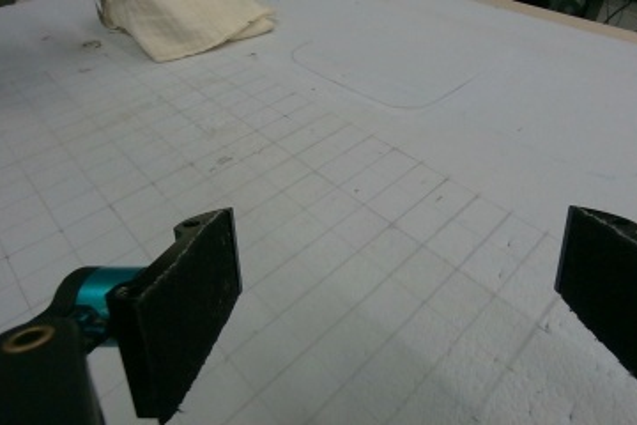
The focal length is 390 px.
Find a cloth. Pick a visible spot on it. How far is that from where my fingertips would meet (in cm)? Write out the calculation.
Where the fingertips would meet: pixel (387, 234), depth ≈ 11.2 cm
Cloth: pixel (179, 29), depth ≈ 32.7 cm
Ahead = object depth - fingertip depth = 32.7 - 11.2 = 21.5 cm
Right of the fingertips ≈ -16.1 cm
Down from the fingertips ≈ -16.3 cm
Distance = √(ahead² + right² + down²) = √(21.5² + (-16.1)² + (-16.3)²) = 31.4 cm
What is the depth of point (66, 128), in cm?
25.6
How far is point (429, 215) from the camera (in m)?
0.196
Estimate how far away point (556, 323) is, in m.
0.153
